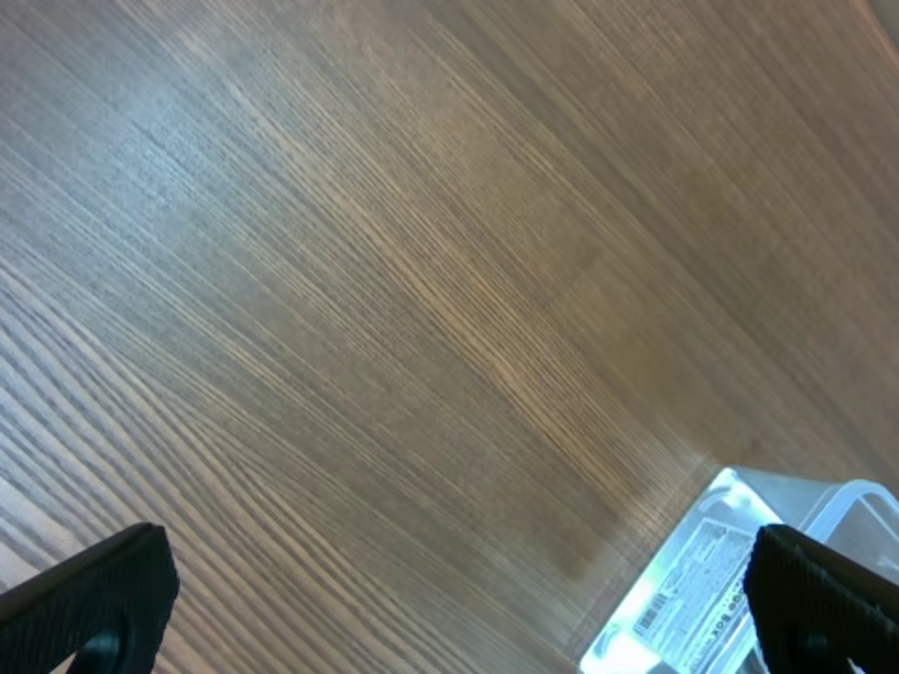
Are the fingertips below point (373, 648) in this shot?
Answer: no
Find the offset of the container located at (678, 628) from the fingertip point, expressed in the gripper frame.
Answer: 11.0 cm to the right, then 19.7 cm down, then 14.2 cm forward
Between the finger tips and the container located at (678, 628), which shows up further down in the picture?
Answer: the container located at (678, 628)
